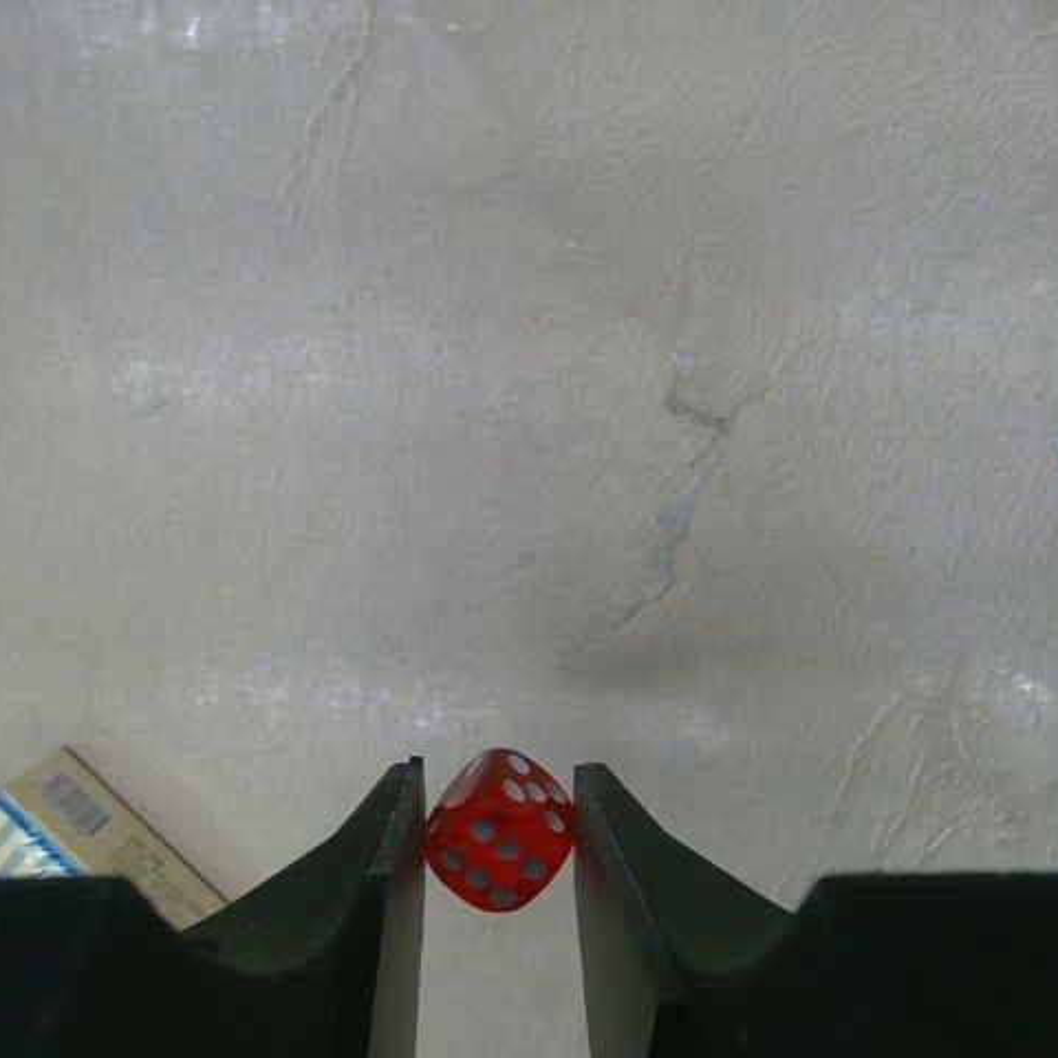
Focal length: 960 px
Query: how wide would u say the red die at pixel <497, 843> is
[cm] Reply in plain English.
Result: Edge to edge, the red die at pixel <497, 843> spans 2 cm.
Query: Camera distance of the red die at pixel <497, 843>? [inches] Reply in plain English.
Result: From the viewpoint of this photo, the red die at pixel <497, 843> is 6 in away.
